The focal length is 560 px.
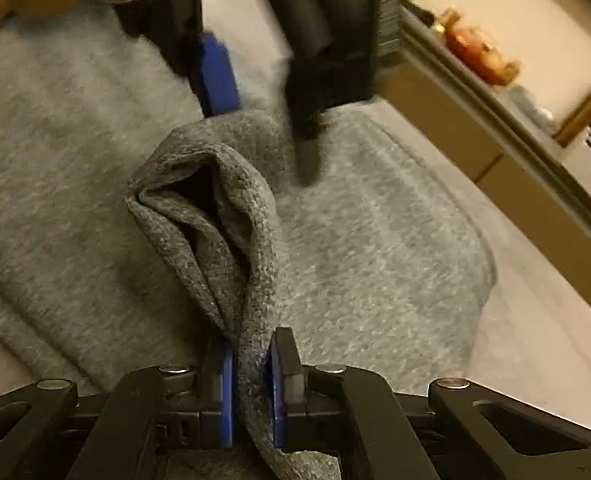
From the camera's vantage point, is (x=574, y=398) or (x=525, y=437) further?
(x=574, y=398)

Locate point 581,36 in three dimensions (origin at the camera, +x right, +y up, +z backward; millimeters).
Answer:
(898, 621, -1495)

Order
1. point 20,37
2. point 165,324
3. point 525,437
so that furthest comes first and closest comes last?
point 20,37
point 165,324
point 525,437

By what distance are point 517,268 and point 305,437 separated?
1.455ft

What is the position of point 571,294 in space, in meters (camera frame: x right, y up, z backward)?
(0.297, -0.059, -0.548)

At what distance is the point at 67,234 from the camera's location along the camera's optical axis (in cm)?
18.3

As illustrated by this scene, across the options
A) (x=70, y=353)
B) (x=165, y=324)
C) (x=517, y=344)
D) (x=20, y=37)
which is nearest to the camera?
(x=70, y=353)

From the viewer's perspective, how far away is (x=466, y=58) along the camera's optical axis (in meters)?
1.415

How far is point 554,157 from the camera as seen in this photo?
1332 mm

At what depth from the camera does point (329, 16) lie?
0.181m

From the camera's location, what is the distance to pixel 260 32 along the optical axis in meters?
0.485

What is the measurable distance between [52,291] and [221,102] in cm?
12.3

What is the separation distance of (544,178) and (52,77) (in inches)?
52.48

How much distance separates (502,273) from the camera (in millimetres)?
451

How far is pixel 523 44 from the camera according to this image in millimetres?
1578

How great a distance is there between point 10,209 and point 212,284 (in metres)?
0.080

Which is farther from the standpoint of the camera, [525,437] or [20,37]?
[20,37]

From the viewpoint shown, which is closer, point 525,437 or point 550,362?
point 525,437

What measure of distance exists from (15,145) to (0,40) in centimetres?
7.6

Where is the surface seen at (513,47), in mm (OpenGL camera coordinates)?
(692, 596, -1594)

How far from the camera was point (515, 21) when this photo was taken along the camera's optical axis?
1559 mm

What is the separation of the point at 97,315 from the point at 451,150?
1328 millimetres

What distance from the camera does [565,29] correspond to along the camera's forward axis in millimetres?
1509
